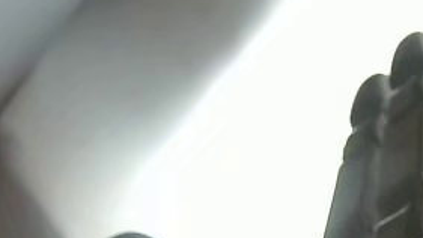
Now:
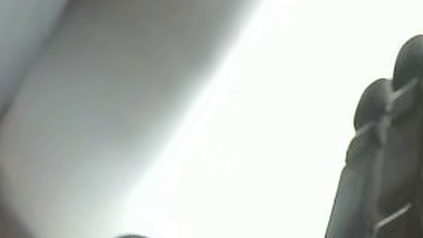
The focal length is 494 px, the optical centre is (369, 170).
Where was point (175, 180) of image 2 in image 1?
[190, 158]
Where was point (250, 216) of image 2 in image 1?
[262, 198]
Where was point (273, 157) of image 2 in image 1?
[290, 142]
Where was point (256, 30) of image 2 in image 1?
[285, 17]
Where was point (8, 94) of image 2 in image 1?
[30, 62]
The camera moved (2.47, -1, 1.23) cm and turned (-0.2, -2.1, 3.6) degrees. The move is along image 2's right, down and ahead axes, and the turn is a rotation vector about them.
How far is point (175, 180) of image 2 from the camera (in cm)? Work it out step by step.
Same point in image 1: (190, 158)
Lens distortion: small
Corrected for the turn = (190, 158) rotated by (0.2, 2.1, -3.6) degrees = (210, 167)
Parallax in x = 210 - 175 = 35 px
Pixels from centre = 210 - 369 = -159 px
Depth = (focal length * move right - pixels from centre * move ahead) / parallax = (494 * 2.47 - (-159) * 1.23) / 35 = (1220.18 - (-195.57)) / 35 = 1415.75 / 35 = 40.5 cm
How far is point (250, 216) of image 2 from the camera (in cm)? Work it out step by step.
Same point in image 1: (262, 198)
Lens distortion: small
Corrected for the turn = (262, 198) rotated by (0.2, 2.1, -3.6) degrees = (283, 202)
Parallax in x = 283 - 250 = 33 px
Pixels from centre = 283 - 369 = -86 px
Depth = (focal length * move right - pixels from centre * move ahead) / parallax = (494 * 2.47 - (-86) * 1.23) / 33 = (1220.18 - (-105.78)) / 33 = 1325.96 / 33 = 40.2 cm
